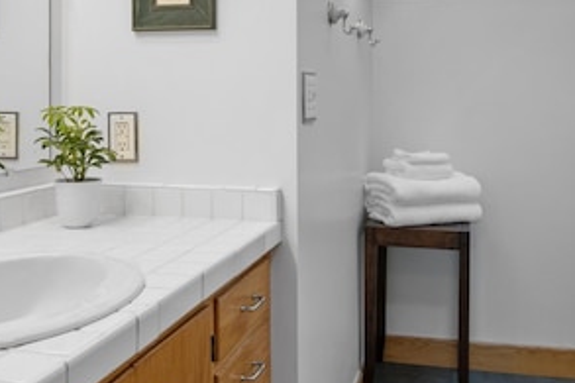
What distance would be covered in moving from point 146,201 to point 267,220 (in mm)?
350

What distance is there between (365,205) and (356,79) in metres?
0.57

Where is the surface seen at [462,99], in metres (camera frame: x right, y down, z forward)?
(0.79, -0.42, 2.75)

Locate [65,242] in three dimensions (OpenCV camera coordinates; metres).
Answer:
(-0.48, 0.10, 1.44)

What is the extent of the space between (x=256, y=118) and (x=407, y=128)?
1390 millimetres

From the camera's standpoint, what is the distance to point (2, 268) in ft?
4.13

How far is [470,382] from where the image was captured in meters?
2.76

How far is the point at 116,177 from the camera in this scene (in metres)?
1.74

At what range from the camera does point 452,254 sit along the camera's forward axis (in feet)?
9.21

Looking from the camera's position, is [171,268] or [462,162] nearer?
[171,268]

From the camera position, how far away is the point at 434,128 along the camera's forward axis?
9.20 feet

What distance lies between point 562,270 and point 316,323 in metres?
1.44

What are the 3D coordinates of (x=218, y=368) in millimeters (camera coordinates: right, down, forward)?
(-131, 341, 1313)

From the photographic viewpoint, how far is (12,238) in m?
1.50

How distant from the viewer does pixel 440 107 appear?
109 inches

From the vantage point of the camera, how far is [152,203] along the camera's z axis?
5.61 feet

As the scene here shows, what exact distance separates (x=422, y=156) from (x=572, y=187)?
725 millimetres

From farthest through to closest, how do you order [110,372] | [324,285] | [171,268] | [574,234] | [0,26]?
[574,234]
[324,285]
[0,26]
[171,268]
[110,372]

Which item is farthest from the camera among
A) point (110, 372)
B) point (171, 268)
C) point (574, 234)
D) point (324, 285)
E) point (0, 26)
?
point (574, 234)

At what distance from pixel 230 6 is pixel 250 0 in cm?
6

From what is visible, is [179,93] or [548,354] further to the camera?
[548,354]

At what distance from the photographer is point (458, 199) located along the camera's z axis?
8.22 ft

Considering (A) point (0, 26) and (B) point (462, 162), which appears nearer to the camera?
(A) point (0, 26)
